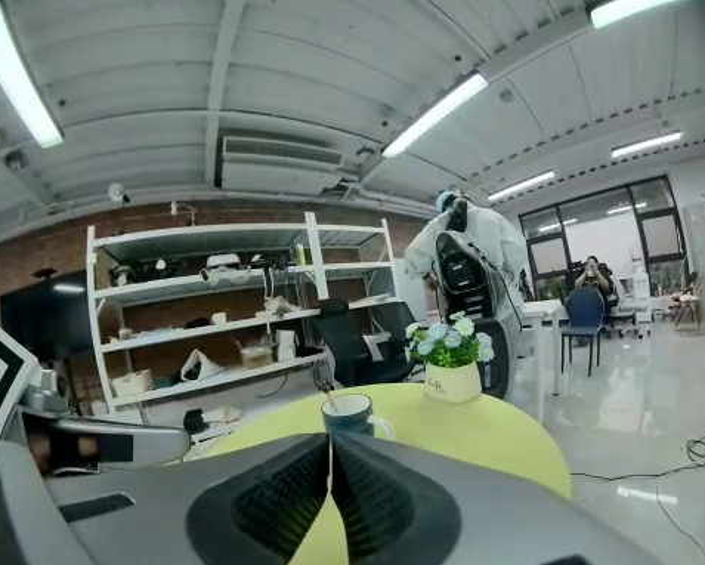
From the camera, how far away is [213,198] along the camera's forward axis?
94.55 inches

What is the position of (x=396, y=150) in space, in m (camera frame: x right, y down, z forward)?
(0.499, -1.459, 2.357)

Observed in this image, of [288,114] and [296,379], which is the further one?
[296,379]

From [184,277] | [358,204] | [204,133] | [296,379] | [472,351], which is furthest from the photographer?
[358,204]

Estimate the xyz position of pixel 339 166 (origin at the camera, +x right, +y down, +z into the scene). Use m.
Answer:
(-0.140, -1.419, 2.648)

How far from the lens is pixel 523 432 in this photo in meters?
0.30

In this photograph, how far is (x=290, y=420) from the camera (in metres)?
0.49

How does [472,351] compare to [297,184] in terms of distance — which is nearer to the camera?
[472,351]

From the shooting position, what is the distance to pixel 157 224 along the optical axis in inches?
80.37

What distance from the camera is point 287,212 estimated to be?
295.9cm

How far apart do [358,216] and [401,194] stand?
1216mm

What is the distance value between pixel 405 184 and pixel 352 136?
182.6cm

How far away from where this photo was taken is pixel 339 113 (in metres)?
2.21

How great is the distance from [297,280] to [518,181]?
4.47 m

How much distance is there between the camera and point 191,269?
209.4cm

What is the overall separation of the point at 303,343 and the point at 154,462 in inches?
106.99

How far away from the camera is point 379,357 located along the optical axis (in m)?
2.48

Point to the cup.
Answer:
[349,414]
